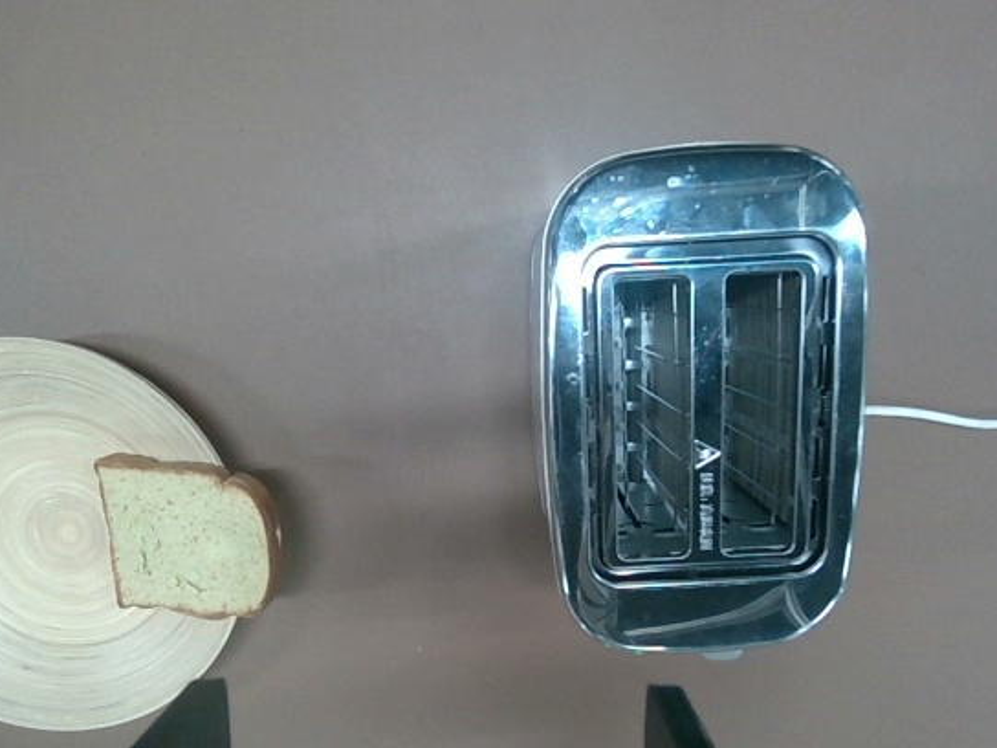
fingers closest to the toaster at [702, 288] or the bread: toaster
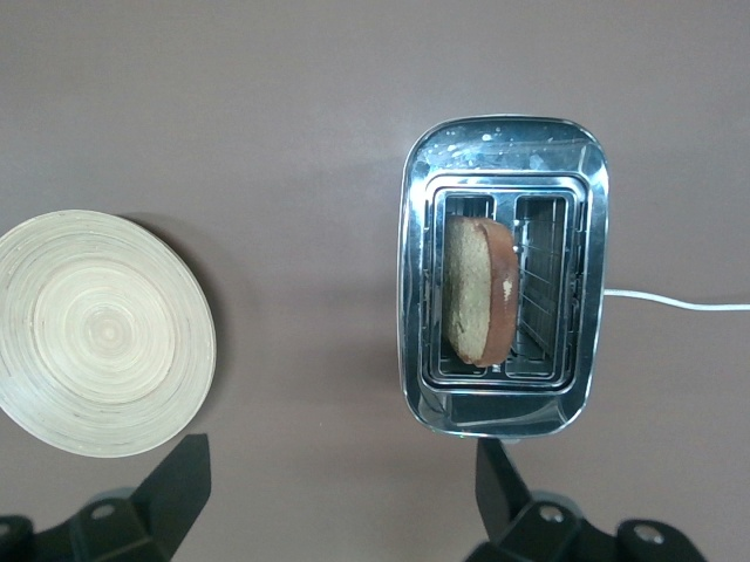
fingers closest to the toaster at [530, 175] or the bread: bread
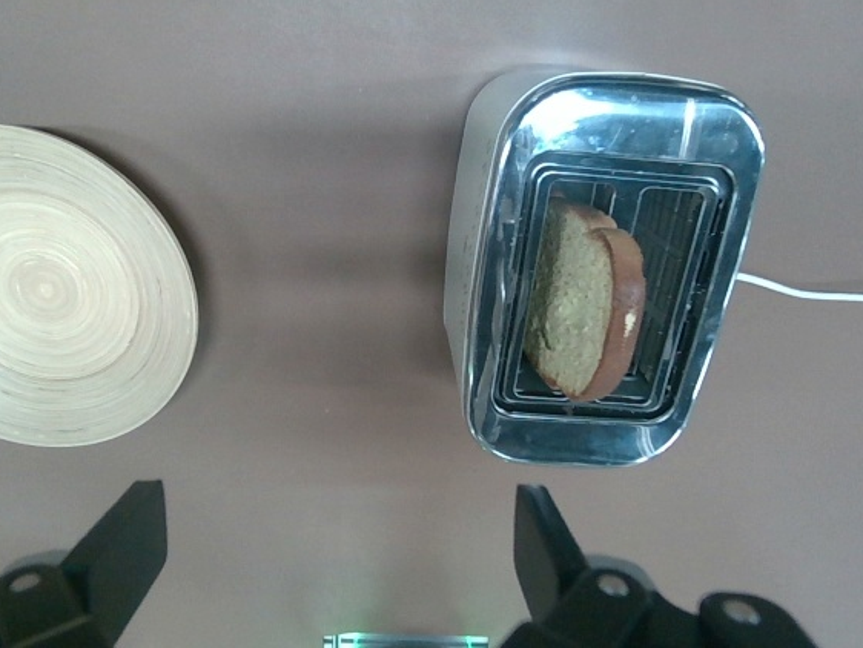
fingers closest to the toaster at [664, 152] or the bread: bread
